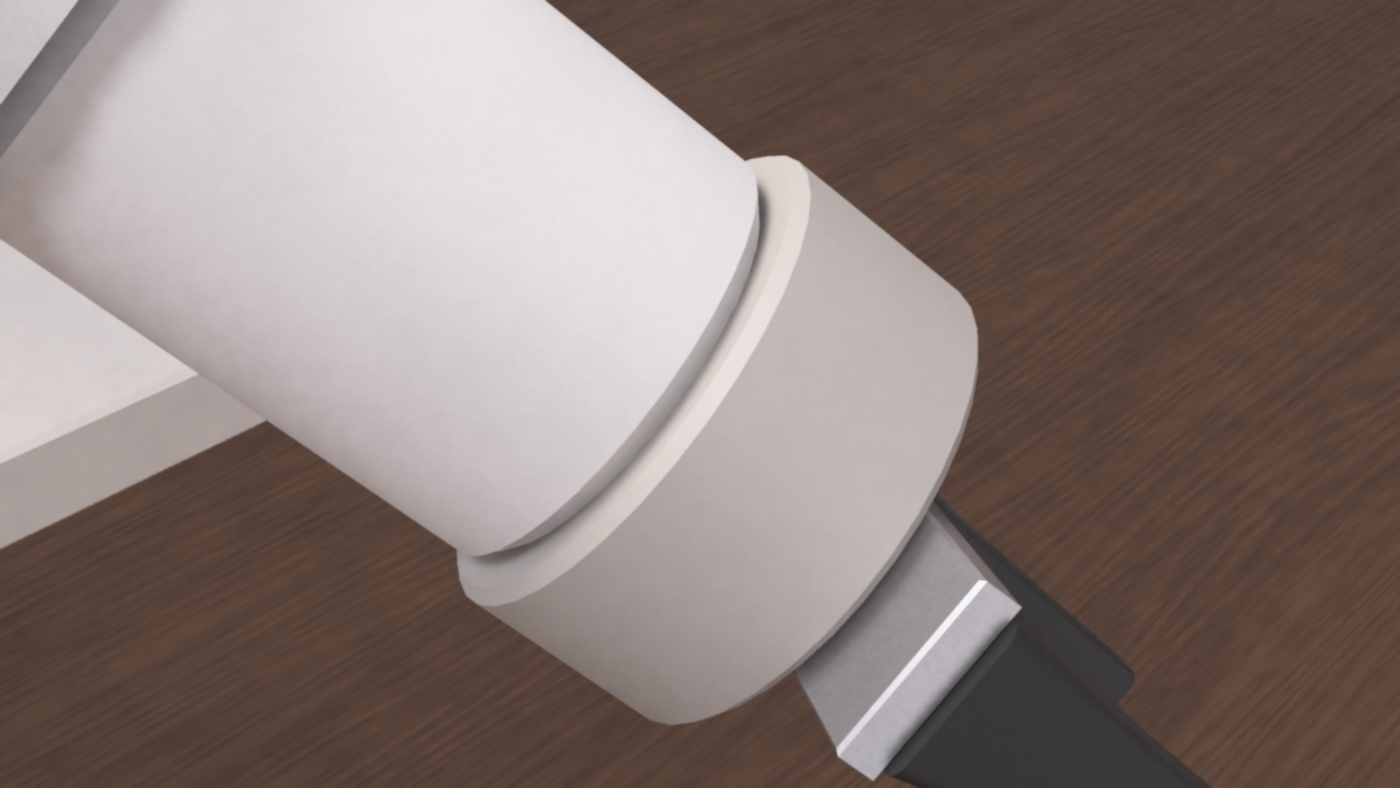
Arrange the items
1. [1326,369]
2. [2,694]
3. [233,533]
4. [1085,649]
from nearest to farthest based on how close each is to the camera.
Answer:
1. [1085,649]
2. [2,694]
3. [233,533]
4. [1326,369]

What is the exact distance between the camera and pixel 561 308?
0.217m

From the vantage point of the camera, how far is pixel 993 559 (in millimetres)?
299

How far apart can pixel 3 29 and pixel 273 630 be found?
1.583 meters

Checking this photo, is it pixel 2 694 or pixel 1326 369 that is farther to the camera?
pixel 1326 369

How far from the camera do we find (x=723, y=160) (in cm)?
23.6

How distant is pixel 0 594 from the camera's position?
1.749 metres

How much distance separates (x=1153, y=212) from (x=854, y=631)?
235.9 centimetres

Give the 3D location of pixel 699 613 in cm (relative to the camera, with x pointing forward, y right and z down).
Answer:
(22.8, 0.0, 2.4)

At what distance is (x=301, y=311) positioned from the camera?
0.699 ft

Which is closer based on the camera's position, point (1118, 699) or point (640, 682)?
point (640, 682)

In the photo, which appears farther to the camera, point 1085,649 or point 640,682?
point 1085,649

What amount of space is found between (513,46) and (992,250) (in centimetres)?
221.5

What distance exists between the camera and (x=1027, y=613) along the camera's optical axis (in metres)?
0.303

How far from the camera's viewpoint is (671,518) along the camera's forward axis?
0.727ft

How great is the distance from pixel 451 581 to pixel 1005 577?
1531mm

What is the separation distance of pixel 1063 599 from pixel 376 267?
1.672 metres

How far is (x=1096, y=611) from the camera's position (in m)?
1.822

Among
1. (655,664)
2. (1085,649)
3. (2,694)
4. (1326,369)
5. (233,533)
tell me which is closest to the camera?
(655,664)

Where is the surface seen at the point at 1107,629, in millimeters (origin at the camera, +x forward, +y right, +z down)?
(1801, 354, 204)

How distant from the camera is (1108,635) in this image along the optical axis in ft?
5.885

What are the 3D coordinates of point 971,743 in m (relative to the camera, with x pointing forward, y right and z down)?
(0.217, 0.028, 0.037)

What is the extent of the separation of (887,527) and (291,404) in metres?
0.066
